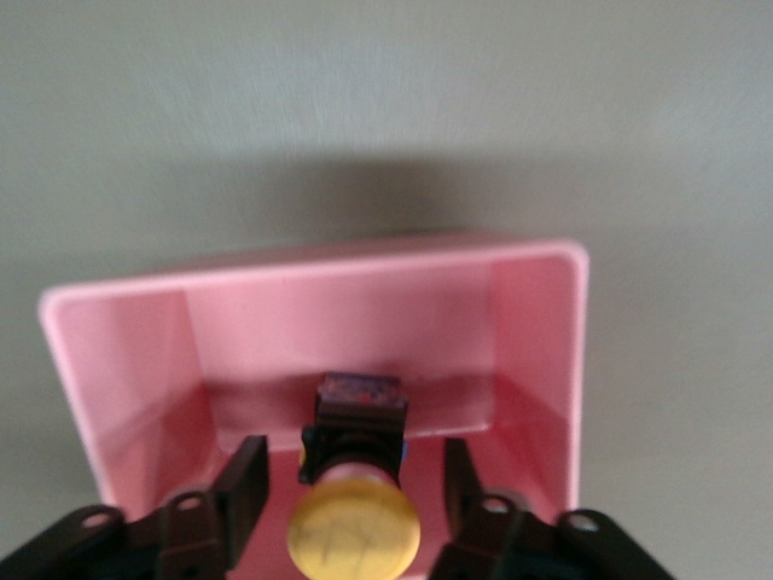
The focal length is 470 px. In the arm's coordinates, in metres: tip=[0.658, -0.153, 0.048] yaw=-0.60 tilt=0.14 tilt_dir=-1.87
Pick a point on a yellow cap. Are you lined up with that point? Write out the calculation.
Yellow cap: pixel (355, 531)
Spot straight below the gripper: (358, 462)
Gap right in the image ≈ 0.000 m
Gap up in the image ≈ 0.000 m
Image right, in the arm's axes = (cos(yaw), sin(yaw)) = (cos(-0.60), sin(-0.60)) = (0.825, -0.565)
Image up, in the arm's axes = (-sin(yaw), cos(yaw)) = (0.565, 0.825)
Move = gap right × image right + gap up × image up = 0.000 × (0.825, -0.565) + 0.000 × (0.565, 0.825) = (0.000, 0.000) m
Target = tip + move = (0.658, -0.153) + (0.000, 0.000) = (0.658, -0.153) m
Length of the move = √(0.000² + 0.000²) = 0.000 m
Lined up (within 0.02 m)? 0.000 < 0.02, so yes
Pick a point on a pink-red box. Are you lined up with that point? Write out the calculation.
Pink-red box: pixel (191, 359)
Spot straight below the gripper: (358, 462)
Gap right in the image ≈ -0.068 m
Gap up in the image ≈ 0.025 m
Image right, in the arm's axes = (cos(yaw), sin(yaw)) = (cos(-0.60), sin(-0.60)) = (0.825, -0.565)
Image up, in the arm's axes = (-sin(yaw), cos(yaw)) = (0.565, 0.825)
Move = gap right × image right + gap up × image up = -0.068 × (0.825, -0.565) + 0.025 × (0.565, 0.825) = (-0.042, 0.059) m
Target = tip + move = (0.658, -0.153) + (-0.042, 0.059) = (0.616, -0.094) m
Length of the move = √((-0.042)² + 0.059²) = 0.072 m
Lined up (within 0.02 m)? 0.072 ≥ 0.02, so no
